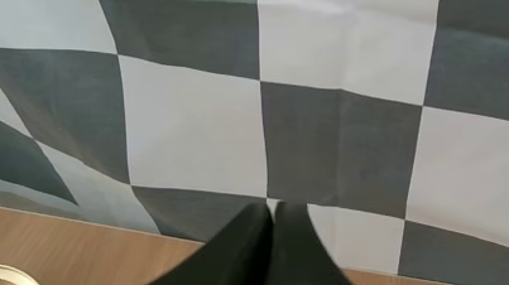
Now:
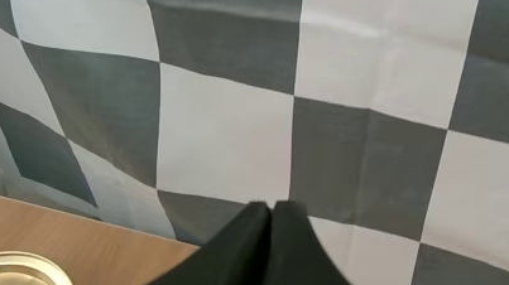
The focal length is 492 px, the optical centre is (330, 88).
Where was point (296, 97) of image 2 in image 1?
[262, 82]
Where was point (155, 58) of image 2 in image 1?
[112, 51]
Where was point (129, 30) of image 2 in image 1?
[81, 23]
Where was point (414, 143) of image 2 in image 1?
[390, 121]
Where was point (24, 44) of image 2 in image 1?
out of view
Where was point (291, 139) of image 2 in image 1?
[262, 125]
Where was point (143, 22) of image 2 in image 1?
[93, 14]
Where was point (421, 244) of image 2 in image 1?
[406, 221]
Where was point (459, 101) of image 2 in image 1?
[432, 76]
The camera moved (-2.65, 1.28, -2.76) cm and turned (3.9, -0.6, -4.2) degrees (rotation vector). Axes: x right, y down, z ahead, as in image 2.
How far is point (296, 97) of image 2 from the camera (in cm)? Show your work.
Match in image 1: (262, 82)
Lens distortion: small
Without the rotation = (262, 82) rotated by (-3.9, 0.6, 4.2) degrees = (267, 111)
Disparity in x = 267 - 296 = -29 px
Pixels from centre = 267 - 330 = -63 px
Depth = (focal length * move right - pixels from centre * move ahead) / disparity = (492 * (-2.65) - (-63) * (-2.76)) / (-29) = (-1303.8 - 173.88) / (-29) = -1477.68 / (-29) = 51.0 cm
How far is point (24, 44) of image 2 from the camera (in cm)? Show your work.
Match in image 1: out of view, so can't triangulate
Estimated depth: about 54.8 cm
